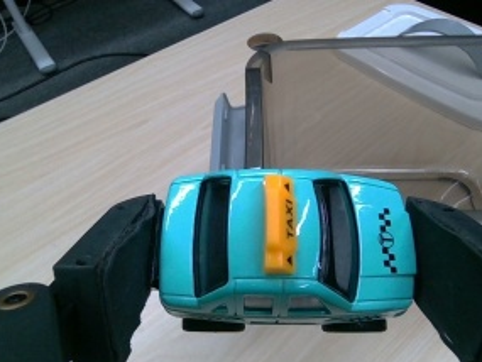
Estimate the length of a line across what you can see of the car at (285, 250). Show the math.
Actual size ≈ 6.0 cm
Opposite edges: (159, 250), (413, 250)
Apparent size = 413 - 159 = 254 px
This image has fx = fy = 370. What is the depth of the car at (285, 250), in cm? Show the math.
Distance from the camera = focal length × actual size / apparent size = 370 × 6.0 / 254 = 8.7 cm
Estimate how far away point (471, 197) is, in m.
0.337
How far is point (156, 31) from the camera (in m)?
1.772
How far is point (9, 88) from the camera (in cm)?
153.3
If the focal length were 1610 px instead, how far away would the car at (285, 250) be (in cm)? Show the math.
Distance from the camera = focal length × actual size / apparent size = 1610 × 6.0 / 254 = 38.0 cm
